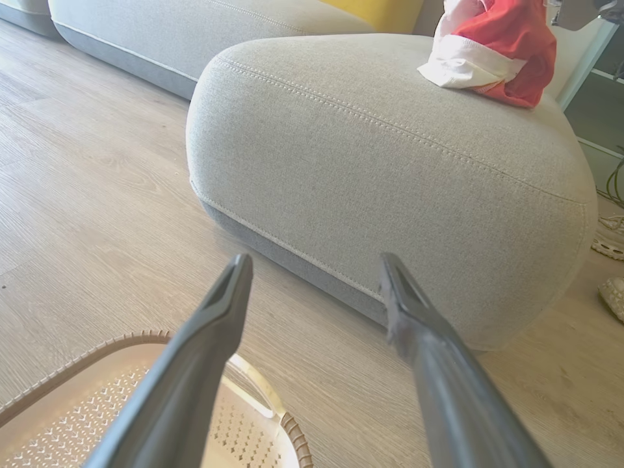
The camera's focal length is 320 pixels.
Input: Can you estimate how far the basket located at (74, 422) is from the point at (34, 406) in centimetres?
Output: 4.9 cm.
Input: How far back from the lens is the point at (199, 259) in centimetres?
Output: 59.8 cm.
Input: Quick sanity check: the basket located at (74, 422) more than 72 cm out from the camera? True or false?
Output: False.
Input: In this picture, how far from the camera is the point at (335, 169) in centimetres?
Output: 39.3 cm.
Input: Which one's further back, the point at (312, 368) or the point at (217, 255)?
Output: The point at (217, 255).
Input: 59 cm: is the point at (34, 406) farther than that from the camera? True or false?
Output: False.
Input: Range to the point at (299, 327) in centimetres?
Output: 53.2 cm.
